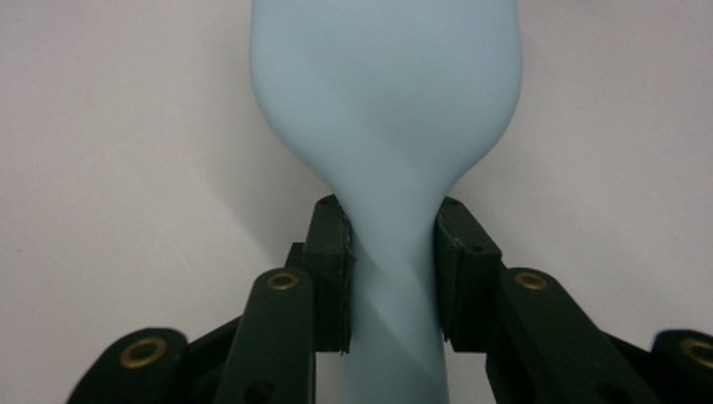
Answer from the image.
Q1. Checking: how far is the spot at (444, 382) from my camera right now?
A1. 8.6cm.

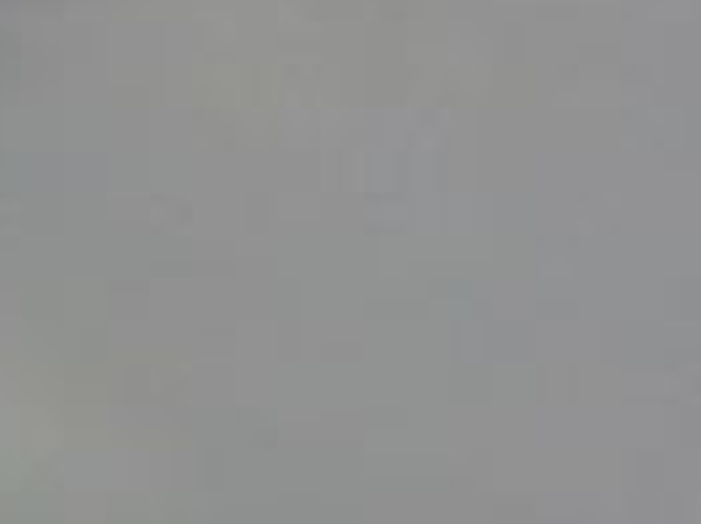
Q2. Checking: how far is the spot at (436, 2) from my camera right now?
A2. 28.7cm.

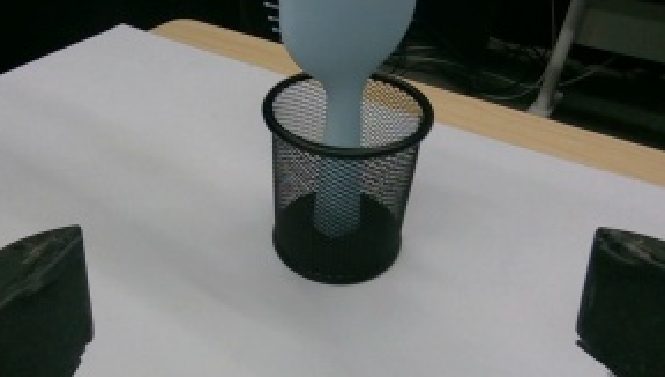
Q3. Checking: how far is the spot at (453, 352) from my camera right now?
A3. 26.6cm.

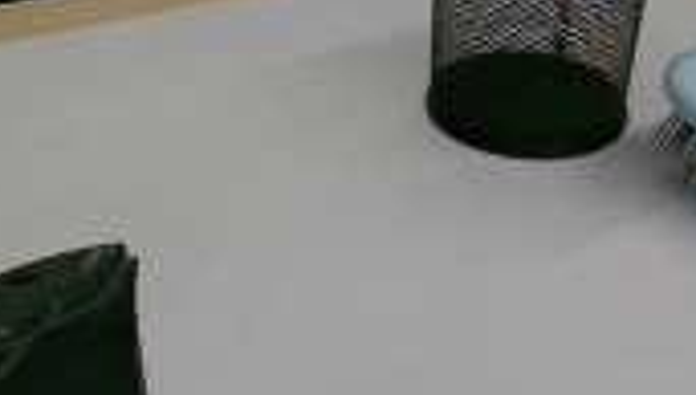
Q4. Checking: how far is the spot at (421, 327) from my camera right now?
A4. 25.7cm.

